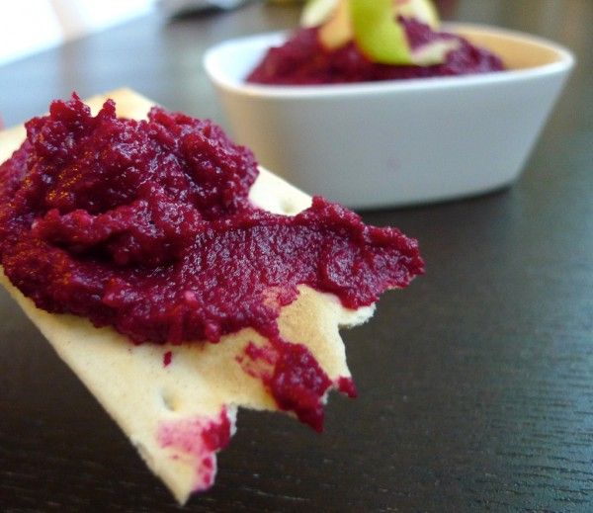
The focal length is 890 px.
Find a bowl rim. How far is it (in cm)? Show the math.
Position in the image: (389, 85)
Edge pixels: (211, 79), (573, 61)
Size in the image = sqrt((573 - 211)**2 + (79 - 61)**2) = 362 px
Real size ~ 10.2 cm
Distance from the camera = focal length * real size / size in the image = 890 * 10.2 / 362 = 25.1 cm
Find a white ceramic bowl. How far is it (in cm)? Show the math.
Position in the image: (396, 123)
Edge pixels: (233, 128), (548, 114)
Size in the image = sqrt((548 - 233)**2 + (128 - 114)**2) = 315 px
Real size ~ 9.1 cm
Distance from the camera = focal length * real size / size in the image = 890 * 9.1 / 315 = 25.7 cm
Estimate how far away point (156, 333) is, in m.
0.175
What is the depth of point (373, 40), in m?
0.258
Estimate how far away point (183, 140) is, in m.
0.187
